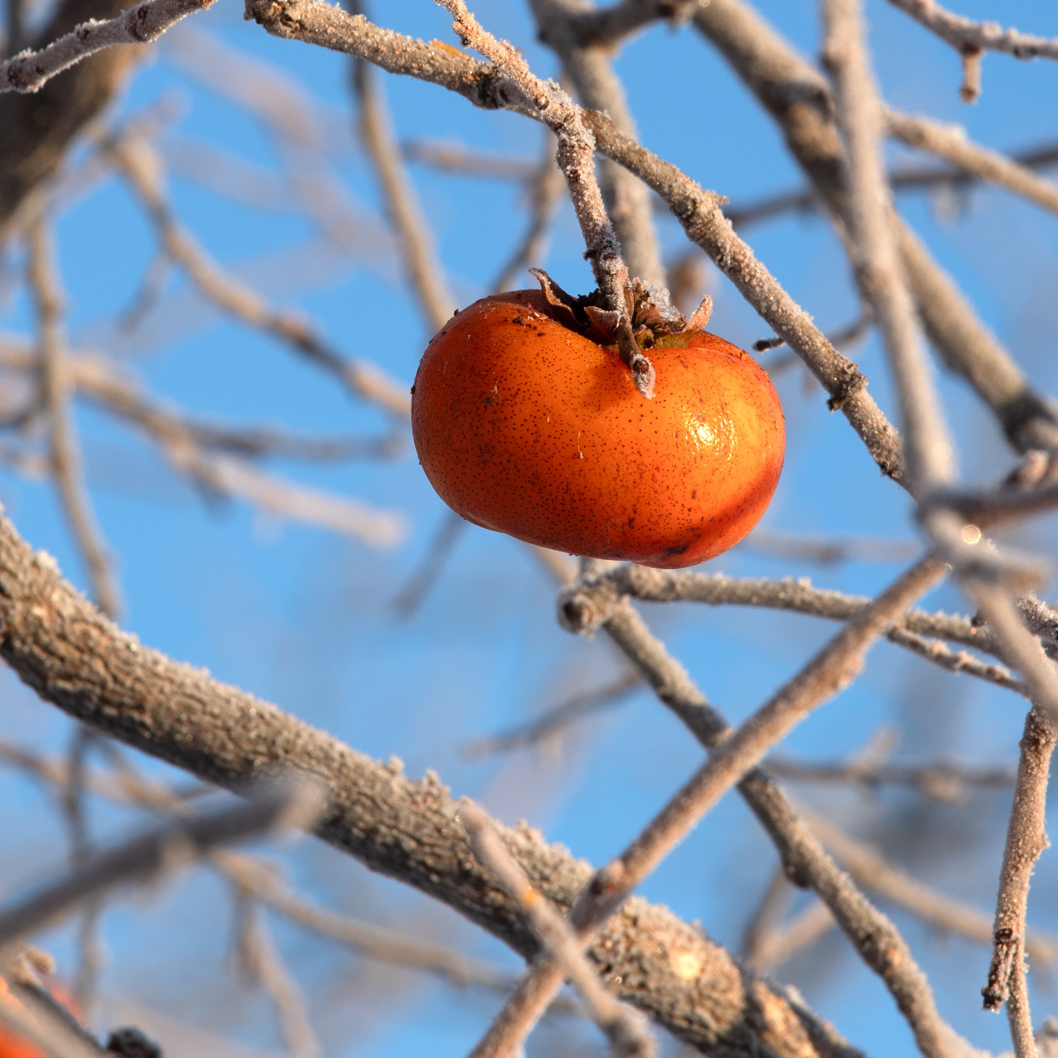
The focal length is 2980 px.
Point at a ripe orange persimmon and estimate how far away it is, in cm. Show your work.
Pixel: (596, 432)
Edge pixels: (414, 385), (780, 474)
Span in the image = sqrt((780 - 414)^2 + (474 - 385)^2) = 377 px
Actual span ≈ 6.4 cm
Depth = focal length * actual span / span in the image = 2980 * 6.4 / 377 = 50.6 cm
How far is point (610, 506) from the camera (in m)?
0.503
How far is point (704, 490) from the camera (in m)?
0.507
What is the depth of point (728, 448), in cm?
50.9
